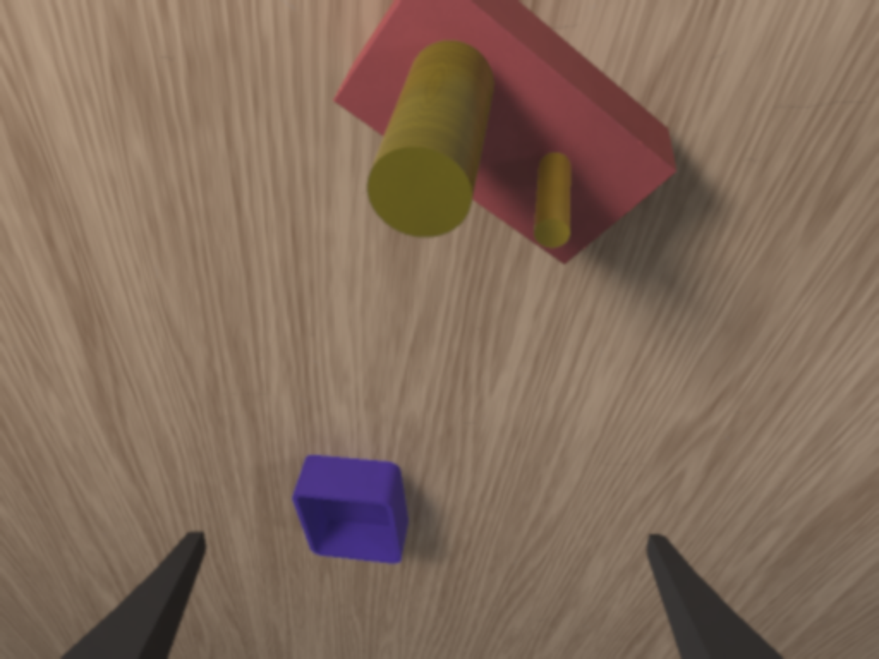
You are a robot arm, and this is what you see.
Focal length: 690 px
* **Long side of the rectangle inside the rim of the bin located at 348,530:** 2.6 inches
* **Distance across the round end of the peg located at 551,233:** 0.4 inches
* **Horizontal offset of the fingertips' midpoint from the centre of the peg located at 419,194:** 1.3 inches
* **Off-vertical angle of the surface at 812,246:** 90°
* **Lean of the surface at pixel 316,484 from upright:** 0°
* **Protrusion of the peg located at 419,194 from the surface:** 2.4 inches
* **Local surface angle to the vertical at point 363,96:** 90°
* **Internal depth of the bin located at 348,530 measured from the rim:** 0.9 inches
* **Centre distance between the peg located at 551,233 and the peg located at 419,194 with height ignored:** 1.7 inches
